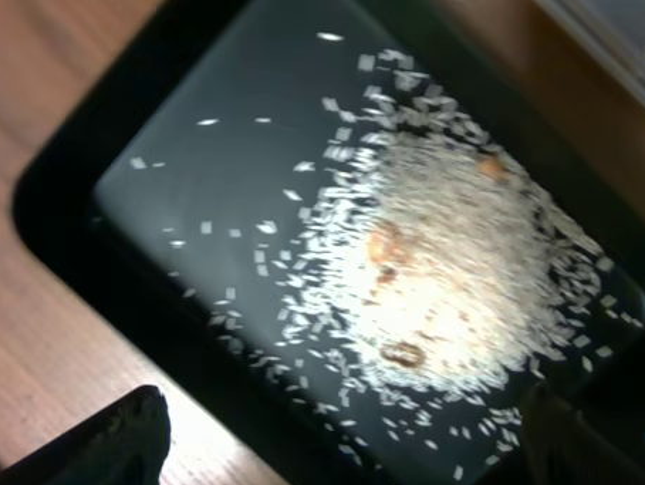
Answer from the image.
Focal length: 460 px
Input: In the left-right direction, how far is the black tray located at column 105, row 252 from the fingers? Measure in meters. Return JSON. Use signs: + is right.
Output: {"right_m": -0.12}
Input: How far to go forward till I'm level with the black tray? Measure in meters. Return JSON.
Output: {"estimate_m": 0.13}
